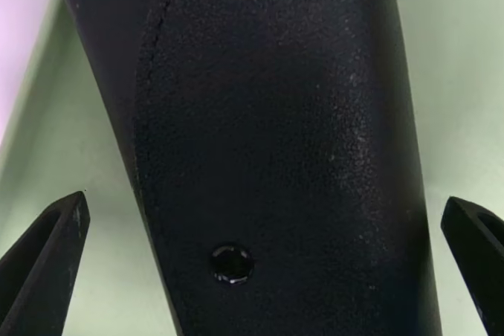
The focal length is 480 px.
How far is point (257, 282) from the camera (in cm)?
11.0
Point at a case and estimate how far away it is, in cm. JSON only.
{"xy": [271, 140], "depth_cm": 10.0}
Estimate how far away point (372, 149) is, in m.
0.100
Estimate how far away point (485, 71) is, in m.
0.133
